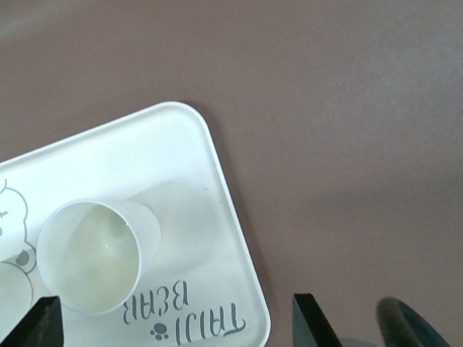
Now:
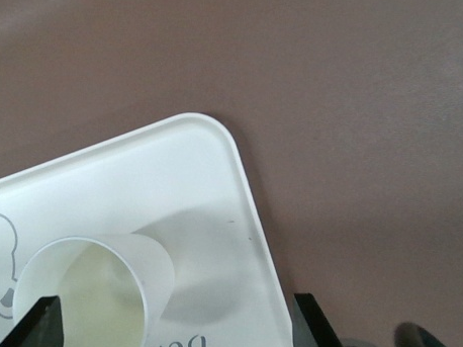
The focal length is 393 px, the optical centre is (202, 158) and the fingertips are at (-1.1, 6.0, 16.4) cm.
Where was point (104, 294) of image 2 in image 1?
[103, 249]
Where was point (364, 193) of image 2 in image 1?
[310, 164]
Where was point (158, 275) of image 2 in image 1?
[147, 231]
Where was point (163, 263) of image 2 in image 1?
[151, 224]
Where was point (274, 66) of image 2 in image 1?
[238, 62]
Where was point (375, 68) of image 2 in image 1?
[318, 64]
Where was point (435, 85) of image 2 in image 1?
[364, 78]
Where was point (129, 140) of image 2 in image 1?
[119, 125]
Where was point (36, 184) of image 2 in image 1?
[42, 163]
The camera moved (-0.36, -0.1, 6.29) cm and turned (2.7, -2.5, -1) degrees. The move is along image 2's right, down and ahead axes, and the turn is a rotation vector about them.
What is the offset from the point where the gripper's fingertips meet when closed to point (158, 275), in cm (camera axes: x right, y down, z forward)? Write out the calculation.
Match in image 1: (147, 231)
Lens distortion: small
Without the rotation = (147, 231) rotated by (-2.7, 2.5, 1) degrees = (163, 249)
Parallax in y = 249 - 275 = -26 px
Pixels from centre = 249 - 158 = 91 px
Depth = (focal length × move down - pixels from centre × move ahead) / parallax = (393 × (-0.1) - 91 × 6.29) / (-26) = (-39.3 - 572.39) / (-26) = -611.69 / (-26) = 23.5 cm
Right of the camera = (x - centre x) × depth / focal length = (158 - 202) × 23.5 / 393 = -2.6 cm
Down from the camera = (y - centre y) × depth / focal length = (275 - 158) × 23.5 / 393 = 7.0 cm
Offset = (right, down, depth) - fingertips = (-2.6, 7.0, 23.5) - (-1.1, 6.0, 16.4) = (-1.5, 1.0, 7.1) cm
Between the fingers? no
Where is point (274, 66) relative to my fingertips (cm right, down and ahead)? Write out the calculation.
Match in image 1: (238, 62)
Lens distortion: small
Without the rotation = (238, 62) rotated by (-2.7, 2.5, 1) degrees = (256, 82)
Parallax in x = 256 - 274 = -18 px
Pixels from centre = 256 - 202 = 54 px
Depth = (focal length × move right - pixels from centre × move ahead) / parallax = (393 × (-0.36) - 54 × 6.29) / (-18) = (-141.48 - 339.66) / (-18) = -481.14 / (-18) = 26.7 cm
Right of the camera = (x - centre x) × depth / focal length = (274 - 202) × 26.7 / 393 = 4.9 cm
Down from the camera = (y - centre y) × depth / focal length = (66 - 158) × 26.7 / 393 = -6.3 cm
Offset = (right, down, depth) - fingertips = (4.9, -6.3, 26.7) - (-1.1, 6.0, 16.4) = (6.0, -12.3, 10.3) cm
Between the fingers? no
